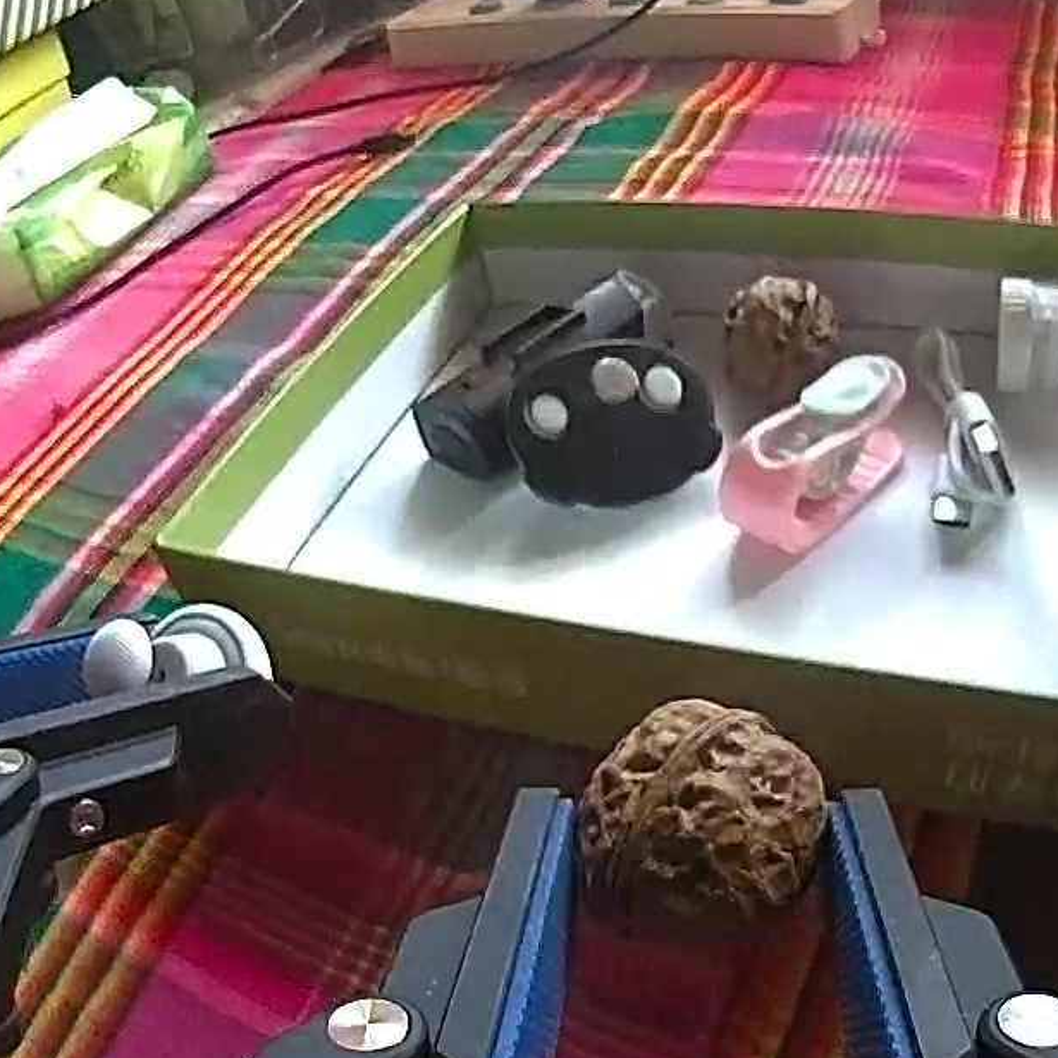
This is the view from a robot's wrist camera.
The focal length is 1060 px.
Question: Suppose a calibration error shifted a marker from the gadget at 176,654 to the brown walnut at 701,809. In which direction is the shift, left or right? Format: JSON
Answer: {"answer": "right"}

Question: If this photo were cut into a left photo and a right photo, which one, right or left, would the gadget at 176,654 mostly fit into? Format: JSON
Answer: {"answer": "left"}

